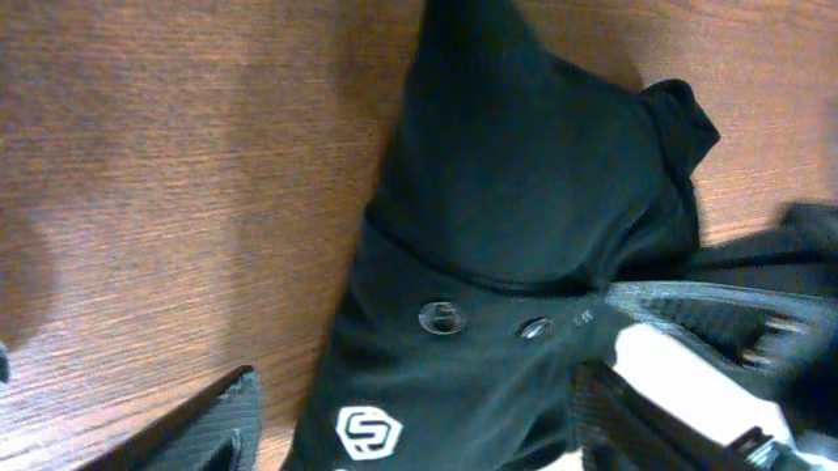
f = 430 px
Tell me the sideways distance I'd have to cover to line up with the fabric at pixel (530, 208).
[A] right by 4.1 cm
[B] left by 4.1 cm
A
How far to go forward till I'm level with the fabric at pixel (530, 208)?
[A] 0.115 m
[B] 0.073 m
B
